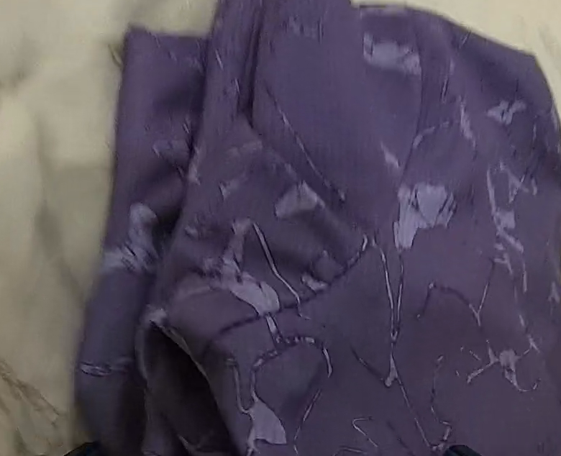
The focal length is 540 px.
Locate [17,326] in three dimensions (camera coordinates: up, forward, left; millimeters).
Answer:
(-25, 133, 73)

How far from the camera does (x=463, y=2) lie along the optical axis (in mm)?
467

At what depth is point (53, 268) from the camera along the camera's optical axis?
14.7 centimetres

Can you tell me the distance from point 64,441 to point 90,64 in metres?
0.126

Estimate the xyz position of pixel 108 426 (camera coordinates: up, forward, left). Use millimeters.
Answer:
(-51, 129, 46)

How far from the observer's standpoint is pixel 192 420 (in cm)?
12.1

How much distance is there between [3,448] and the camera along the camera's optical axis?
0.119m

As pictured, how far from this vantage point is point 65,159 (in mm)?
160

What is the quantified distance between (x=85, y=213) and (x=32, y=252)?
2.2 cm

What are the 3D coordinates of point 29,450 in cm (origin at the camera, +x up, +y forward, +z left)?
(-5.7, 12.3, 6.8)

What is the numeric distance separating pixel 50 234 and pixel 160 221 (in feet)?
0.111

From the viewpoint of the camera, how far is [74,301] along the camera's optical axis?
0.484 feet

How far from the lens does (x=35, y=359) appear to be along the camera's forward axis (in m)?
0.134

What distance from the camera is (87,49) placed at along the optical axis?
17.8 cm

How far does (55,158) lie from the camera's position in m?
0.158
